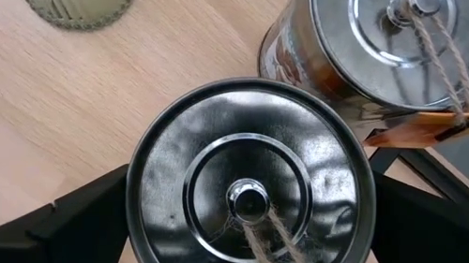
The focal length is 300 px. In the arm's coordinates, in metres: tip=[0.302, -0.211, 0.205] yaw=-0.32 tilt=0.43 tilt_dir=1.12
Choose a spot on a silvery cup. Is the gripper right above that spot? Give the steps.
Silvery cup: at (247, 194)
Spot straight below the gripper: (245, 179)
Offset right in the image: about -0.003 m
Offset up in the image: about -0.002 m
Image right, in the arm's axes = (cos(yaw), sin(yaw)) = (cos(-0.32), sin(-0.32)) = (0.949, -0.315)
Image up, in the arm's axes = (-sin(yaw), cos(yaw)) = (0.315, 0.949)
Move = offset right * image right + offset up * image up = -0.003 * (0.949, -0.315) + (-0.002) * (0.315, 0.949) = (-0.003, -0.001) m
Target = tip + move = (0.302, -0.211) + (-0.003, -0.001) = (0.299, -0.212) m
Length of the move = sqrt((-0.003)^2 + (-0.001)^2) = 0.003 m
Lined up (within 0.02 m)? 0.003 < 0.02, so yes
